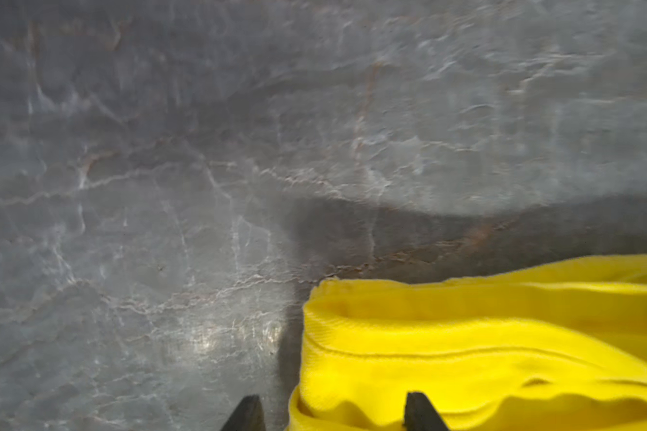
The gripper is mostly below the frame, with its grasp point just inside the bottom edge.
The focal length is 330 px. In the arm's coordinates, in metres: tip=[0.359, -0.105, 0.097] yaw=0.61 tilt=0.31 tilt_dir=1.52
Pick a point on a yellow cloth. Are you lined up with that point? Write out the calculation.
Yellow cloth: at (599, 372)
Where the gripper would land: (303, 327)
Offset right in the picture ≈ 0.133 m
Offset up in the picture ≈ -0.023 m
Picture right, in the arm's axes = (cos(yaw), sin(yaw)) = (cos(0.61), sin(0.61)) = (0.820, 0.573)
Picture up, in the arm's axes = (-sin(yaw), cos(yaw)) = (-0.573, 0.820)
Move = offset right × picture right + offset up × picture up = 0.133 × (0.820, 0.573) + (-0.023) × (-0.573, 0.820) = (0.122, 0.057) m
Goal = tip + move = (0.359, -0.105) + (0.122, 0.057) = (0.481, -0.048) m
Distance to move = √(0.122² + 0.057²) = 0.135 m
Lined up (within 0.02 m)? 0.135 ≥ 0.02, so no
